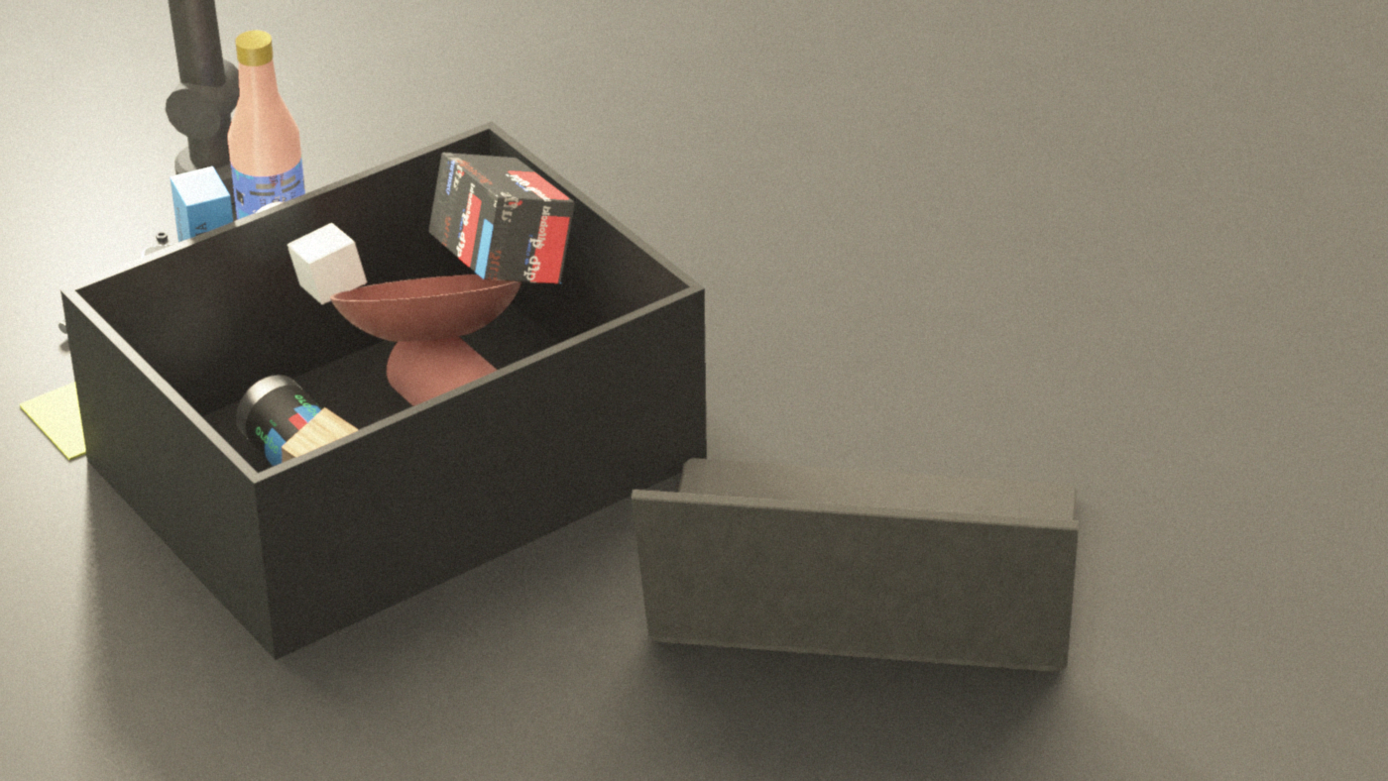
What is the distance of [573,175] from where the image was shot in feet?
9.81

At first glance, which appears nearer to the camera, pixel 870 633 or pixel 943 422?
pixel 870 633

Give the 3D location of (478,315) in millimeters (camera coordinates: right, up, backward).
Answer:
(-167, 58, -2567)

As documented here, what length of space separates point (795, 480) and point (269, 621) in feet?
1.44

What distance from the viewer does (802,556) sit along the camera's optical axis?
92.85 inches

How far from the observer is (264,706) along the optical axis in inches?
95.84

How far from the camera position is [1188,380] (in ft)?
8.98

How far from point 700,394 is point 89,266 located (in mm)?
608

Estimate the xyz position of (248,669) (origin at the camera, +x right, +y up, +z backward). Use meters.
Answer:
(-0.332, -0.208, -2.467)

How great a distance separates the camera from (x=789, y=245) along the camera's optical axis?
114.15 inches

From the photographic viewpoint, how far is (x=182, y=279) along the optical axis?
8.613 feet

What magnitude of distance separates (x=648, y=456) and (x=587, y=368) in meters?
0.12

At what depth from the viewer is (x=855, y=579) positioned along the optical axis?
2376 millimetres

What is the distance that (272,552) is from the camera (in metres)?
2.42

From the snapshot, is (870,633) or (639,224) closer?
(870,633)

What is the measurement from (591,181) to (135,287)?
0.53m

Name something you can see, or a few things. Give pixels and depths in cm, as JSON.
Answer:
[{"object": "laptop", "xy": [861, 564], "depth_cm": 235.8}, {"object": "block", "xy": [326, 263], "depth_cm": 262.2}]
